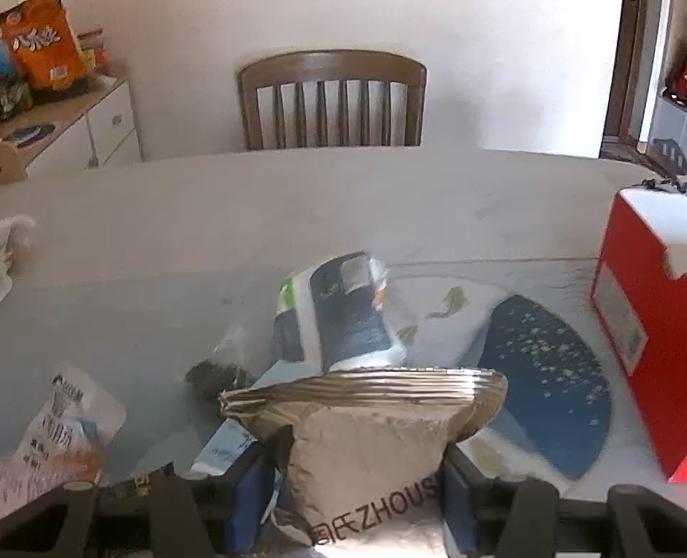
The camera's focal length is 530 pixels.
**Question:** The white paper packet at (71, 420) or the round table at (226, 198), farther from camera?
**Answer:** round table

